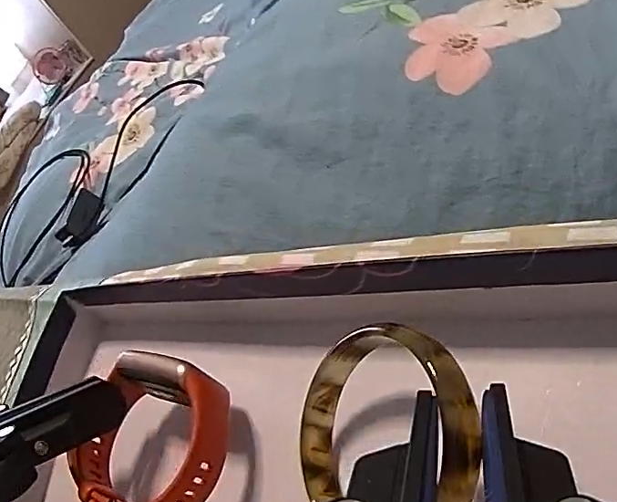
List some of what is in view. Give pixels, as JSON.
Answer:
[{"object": "tortoiseshell bangle", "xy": [320, 433]}, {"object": "watch band", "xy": [198, 442]}]

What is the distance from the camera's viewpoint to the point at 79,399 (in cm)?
17.4

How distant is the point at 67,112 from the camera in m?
1.006

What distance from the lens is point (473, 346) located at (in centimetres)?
15.3

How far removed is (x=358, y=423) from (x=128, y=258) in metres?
0.354

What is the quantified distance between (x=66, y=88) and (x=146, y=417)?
2344 mm

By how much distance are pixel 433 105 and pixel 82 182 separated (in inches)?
22.30

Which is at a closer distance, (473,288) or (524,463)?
(524,463)

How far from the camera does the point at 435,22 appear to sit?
37.5 cm

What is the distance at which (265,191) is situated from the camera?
1.321 feet

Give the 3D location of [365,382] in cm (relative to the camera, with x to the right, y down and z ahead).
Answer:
(1.7, 4.0, 16.8)

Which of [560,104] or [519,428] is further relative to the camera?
[560,104]

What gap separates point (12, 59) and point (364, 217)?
2.642 metres

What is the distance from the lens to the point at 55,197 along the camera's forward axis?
77.3 cm

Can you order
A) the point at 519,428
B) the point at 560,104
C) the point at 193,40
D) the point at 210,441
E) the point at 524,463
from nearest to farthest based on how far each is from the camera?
1. the point at 524,463
2. the point at 519,428
3. the point at 210,441
4. the point at 560,104
5. the point at 193,40

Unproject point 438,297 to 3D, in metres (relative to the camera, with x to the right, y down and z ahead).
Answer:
(0.036, 0.013, 0.151)

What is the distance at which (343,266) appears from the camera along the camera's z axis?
16.4 cm

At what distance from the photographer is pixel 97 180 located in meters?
0.724
